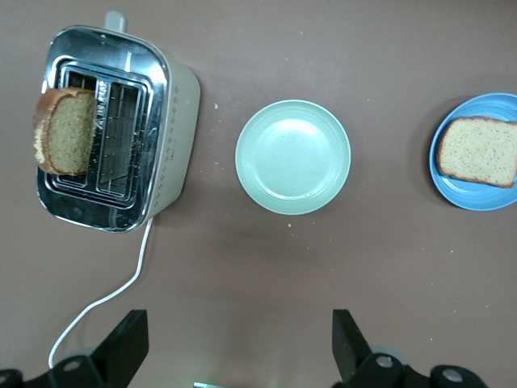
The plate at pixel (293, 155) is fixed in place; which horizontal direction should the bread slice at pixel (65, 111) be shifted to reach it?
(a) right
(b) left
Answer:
(a)
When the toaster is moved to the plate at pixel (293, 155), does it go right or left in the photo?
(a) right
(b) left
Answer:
(a)
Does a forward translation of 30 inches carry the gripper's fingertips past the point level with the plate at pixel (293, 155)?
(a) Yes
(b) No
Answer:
(a)
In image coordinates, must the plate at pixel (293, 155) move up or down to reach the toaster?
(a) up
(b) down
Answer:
(a)
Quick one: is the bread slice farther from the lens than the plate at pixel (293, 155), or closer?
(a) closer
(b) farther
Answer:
(a)
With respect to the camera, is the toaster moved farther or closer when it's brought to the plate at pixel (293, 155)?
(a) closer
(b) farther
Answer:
(b)
